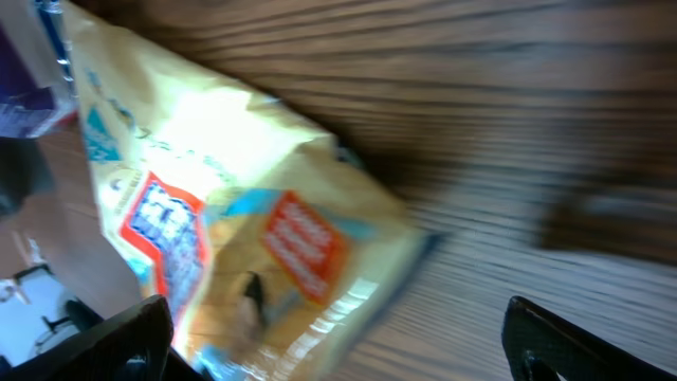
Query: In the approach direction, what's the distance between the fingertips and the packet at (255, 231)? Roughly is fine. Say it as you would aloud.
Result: Three centimetres.
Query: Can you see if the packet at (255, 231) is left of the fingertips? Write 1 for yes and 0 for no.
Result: 1
